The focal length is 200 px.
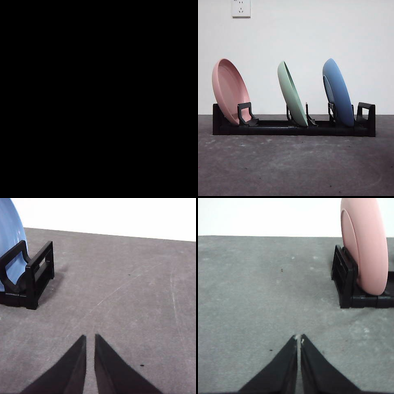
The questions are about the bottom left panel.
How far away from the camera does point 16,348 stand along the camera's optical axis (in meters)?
0.253

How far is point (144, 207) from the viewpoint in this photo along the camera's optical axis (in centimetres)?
64.1

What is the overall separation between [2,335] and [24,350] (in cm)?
4.4

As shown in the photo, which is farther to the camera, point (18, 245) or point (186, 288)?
point (186, 288)

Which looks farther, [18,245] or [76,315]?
[18,245]

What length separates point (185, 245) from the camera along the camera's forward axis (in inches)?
25.85

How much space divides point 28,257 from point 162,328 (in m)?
0.285

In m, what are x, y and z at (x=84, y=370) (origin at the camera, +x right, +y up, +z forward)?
(-0.008, -0.040, 0.107)

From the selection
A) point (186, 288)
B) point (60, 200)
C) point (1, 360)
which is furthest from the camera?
point (60, 200)

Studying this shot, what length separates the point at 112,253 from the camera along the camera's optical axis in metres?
0.558

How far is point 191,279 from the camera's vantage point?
460 mm

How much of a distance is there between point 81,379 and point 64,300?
0.260 meters

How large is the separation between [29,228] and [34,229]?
0.070ft

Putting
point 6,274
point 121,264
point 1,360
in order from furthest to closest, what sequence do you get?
1. point 121,264
2. point 6,274
3. point 1,360

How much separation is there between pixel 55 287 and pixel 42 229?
15.39 inches

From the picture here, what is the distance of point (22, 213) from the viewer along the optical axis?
0.670m

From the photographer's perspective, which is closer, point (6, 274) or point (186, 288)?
point (6, 274)

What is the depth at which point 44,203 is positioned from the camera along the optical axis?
64.9 cm

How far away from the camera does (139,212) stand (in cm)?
65.1

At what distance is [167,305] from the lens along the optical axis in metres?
0.363

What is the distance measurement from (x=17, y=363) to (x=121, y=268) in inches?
12.84

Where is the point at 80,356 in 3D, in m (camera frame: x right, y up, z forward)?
(-0.008, -0.029, 0.094)

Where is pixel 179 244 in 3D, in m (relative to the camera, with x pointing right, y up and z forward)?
(0.270, 0.171, 0.665)
